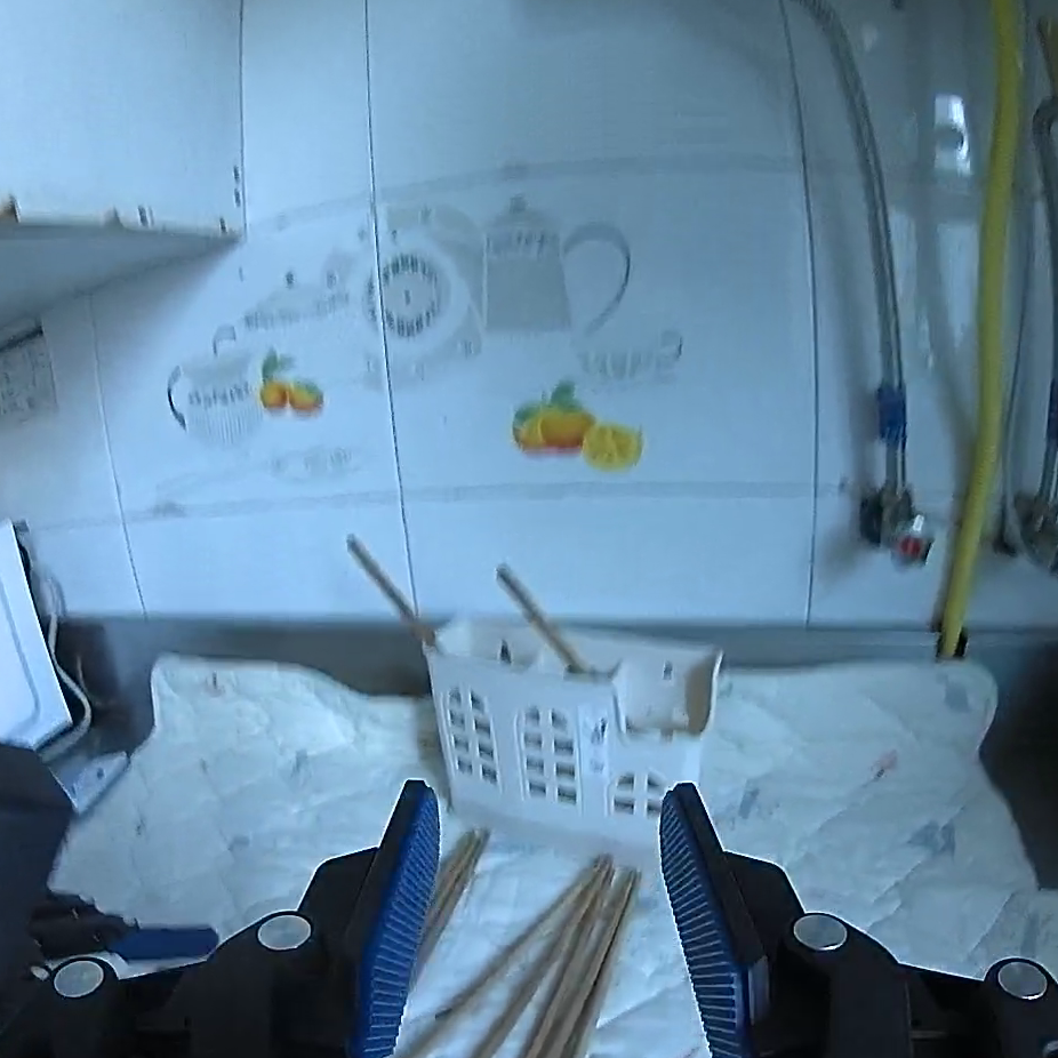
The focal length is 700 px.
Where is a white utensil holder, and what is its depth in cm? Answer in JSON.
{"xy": [547, 753], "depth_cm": 45.1}
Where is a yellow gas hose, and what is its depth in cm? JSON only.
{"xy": [1004, 134], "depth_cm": 28.7}
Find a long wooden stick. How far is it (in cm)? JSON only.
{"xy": [574, 1057], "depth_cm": 31.5}
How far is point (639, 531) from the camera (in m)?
0.54
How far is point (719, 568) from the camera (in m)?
0.54
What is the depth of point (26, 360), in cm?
58.2
